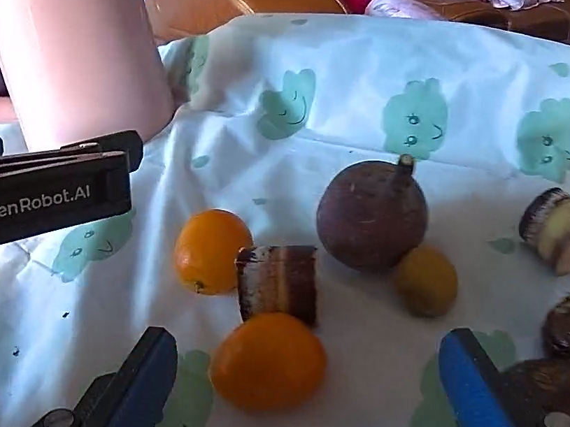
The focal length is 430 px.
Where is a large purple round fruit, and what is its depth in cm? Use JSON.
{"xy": [371, 218], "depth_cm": 17.2}
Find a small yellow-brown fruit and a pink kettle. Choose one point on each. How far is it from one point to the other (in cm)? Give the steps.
Small yellow-brown fruit: at (427, 282), depth ~ 16.6 cm
Pink kettle: at (70, 19), depth ~ 24.9 cm
Gap across the image ~ 27.4 cm
Depth gap = 24.9 - 16.6 = 8.3 cm
Total distance = sqrt(gap across the image**2 + depth gap**2) = sqrt(27.4**2 + 8.3**2) = 28.6 cm
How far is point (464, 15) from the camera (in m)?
1.75
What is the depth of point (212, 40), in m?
0.34
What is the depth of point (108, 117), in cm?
29.9
